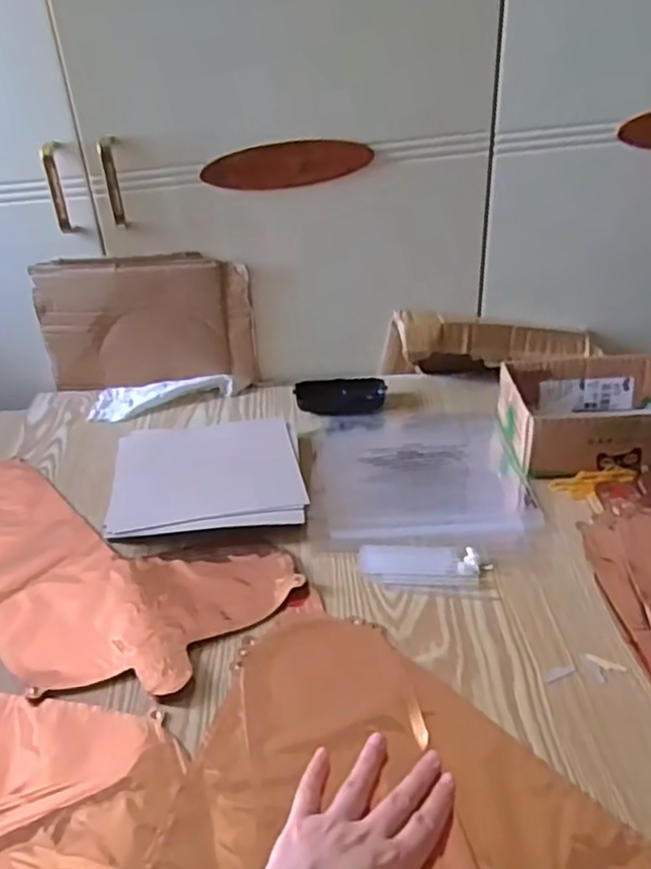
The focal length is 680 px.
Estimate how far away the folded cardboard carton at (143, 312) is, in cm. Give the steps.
Edges: (37, 321), (253, 321)
Actual size ≈ 27.8 cm
Size in the image = 253 − 37 = 216 px
Distance from the camera = focal length × actual size / size in the image = 680 × 27.8 / 216 = 87.5 cm
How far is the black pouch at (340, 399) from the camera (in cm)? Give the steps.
Edges: (294, 397), (386, 394)
Actual size ≈ 11.3 cm
Size in the image = √((386 − 294)² + (397 − 394)²) = 92 px
Distance from the camera = focal length × actual size / size in the image = 680 × 11.3 / 92 = 83.5 cm
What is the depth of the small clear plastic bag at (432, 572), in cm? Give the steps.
Edges: (358, 565), (492, 568)
Actual size ≈ 11.7 cm
Size in the image = √((492 − 358)² + (568 − 565)²) = 134 px
Distance from the camera = focal length × actual size / size in the image = 680 × 11.7 / 134 = 59.4 cm
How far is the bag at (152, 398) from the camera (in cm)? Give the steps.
Edges: (91, 408), (233, 389)
Actual size ≈ 18.6 cm
Size in the image = √((233 − 91)² + (408 − 389)²) = 143 px
Distance from the camera = focal length × actual size / size in the image = 680 × 18.6 / 143 = 88.4 cm
